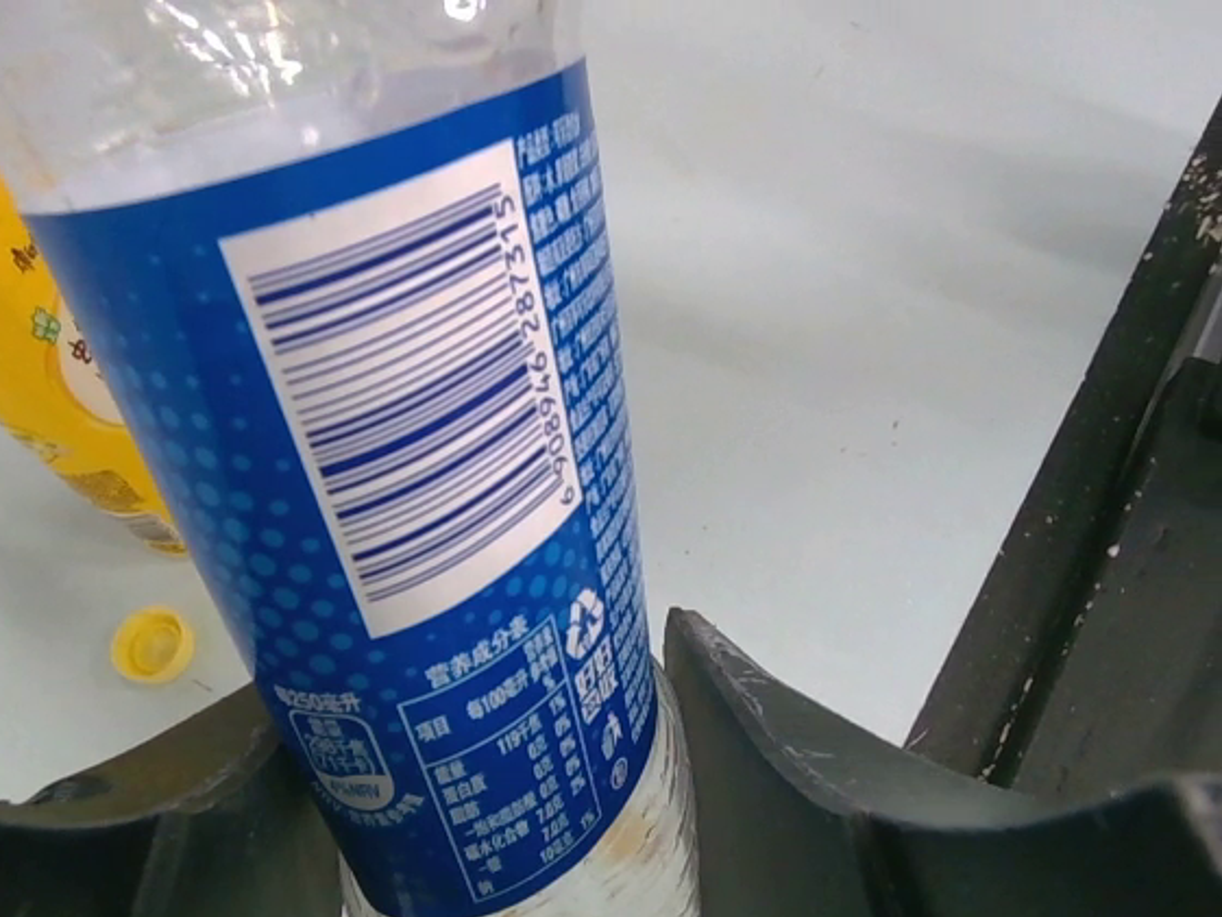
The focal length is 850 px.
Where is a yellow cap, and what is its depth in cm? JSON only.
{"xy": [153, 645], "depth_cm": 34.5}
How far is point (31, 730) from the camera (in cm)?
33.9
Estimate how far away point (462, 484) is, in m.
0.074
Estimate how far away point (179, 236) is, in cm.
6.0
